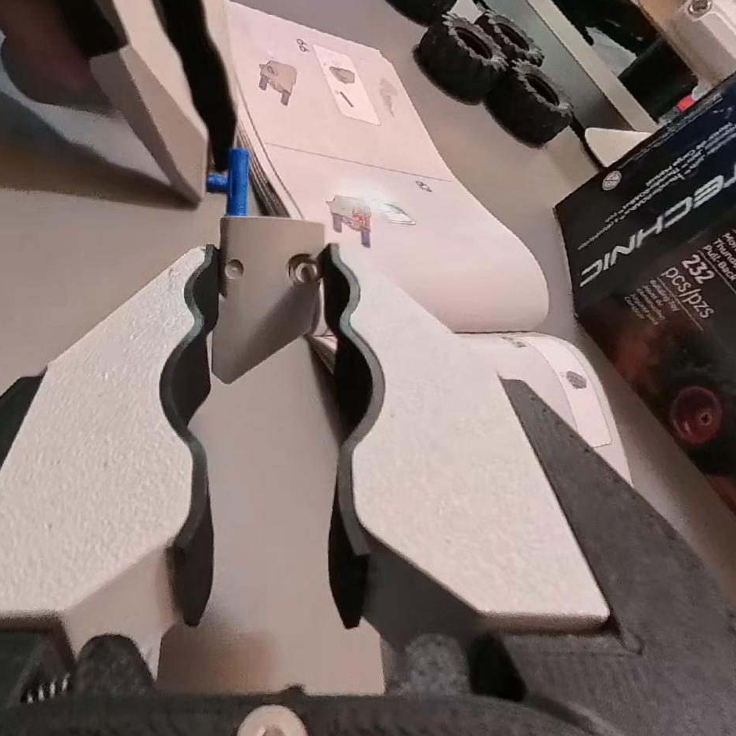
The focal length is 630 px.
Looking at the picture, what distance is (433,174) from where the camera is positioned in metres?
0.32

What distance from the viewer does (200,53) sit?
200mm

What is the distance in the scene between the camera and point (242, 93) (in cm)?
26.2

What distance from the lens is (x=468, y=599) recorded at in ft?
0.23

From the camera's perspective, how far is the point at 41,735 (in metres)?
0.05

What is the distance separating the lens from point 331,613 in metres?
0.18

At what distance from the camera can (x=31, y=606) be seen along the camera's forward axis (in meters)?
0.06

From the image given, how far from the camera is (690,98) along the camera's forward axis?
1.49 metres

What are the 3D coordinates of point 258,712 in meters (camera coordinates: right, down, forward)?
(-0.010, 0.028, 0.054)

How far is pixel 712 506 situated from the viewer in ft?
1.04
